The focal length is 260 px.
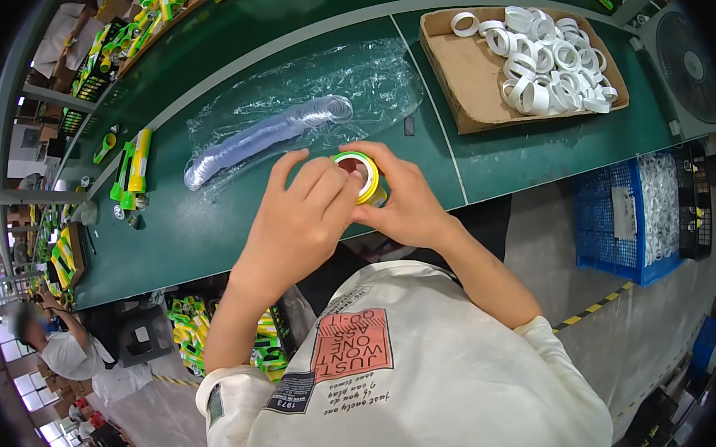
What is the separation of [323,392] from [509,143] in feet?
1.461

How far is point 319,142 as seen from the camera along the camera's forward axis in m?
0.399

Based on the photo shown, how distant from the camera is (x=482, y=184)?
0.373 m

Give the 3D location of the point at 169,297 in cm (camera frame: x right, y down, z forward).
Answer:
(-123.2, 47.2, 129.1)

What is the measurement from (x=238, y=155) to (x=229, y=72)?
232 mm

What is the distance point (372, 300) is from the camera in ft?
1.322

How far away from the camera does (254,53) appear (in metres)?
0.434

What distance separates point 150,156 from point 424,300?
27.98 inches

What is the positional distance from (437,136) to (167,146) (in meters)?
0.594

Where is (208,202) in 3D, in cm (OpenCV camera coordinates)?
(-29.6, -4.3, 44.5)

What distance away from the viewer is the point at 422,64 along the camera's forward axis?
376mm

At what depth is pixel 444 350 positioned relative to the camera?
0.234 metres

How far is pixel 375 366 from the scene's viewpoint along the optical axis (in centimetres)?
24.0

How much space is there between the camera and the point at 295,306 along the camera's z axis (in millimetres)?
1191

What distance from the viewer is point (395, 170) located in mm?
234

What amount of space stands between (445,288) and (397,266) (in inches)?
6.83

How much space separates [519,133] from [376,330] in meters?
0.391

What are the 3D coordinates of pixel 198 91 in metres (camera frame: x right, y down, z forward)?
(-0.372, -0.311, 0.455)
